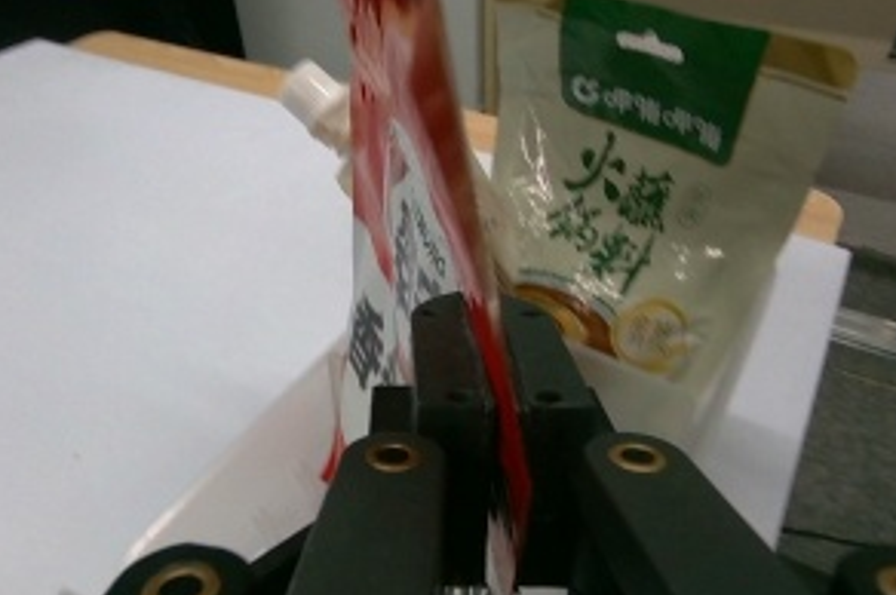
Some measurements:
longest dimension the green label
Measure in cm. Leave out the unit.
6.9
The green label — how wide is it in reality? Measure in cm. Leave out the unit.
4.3
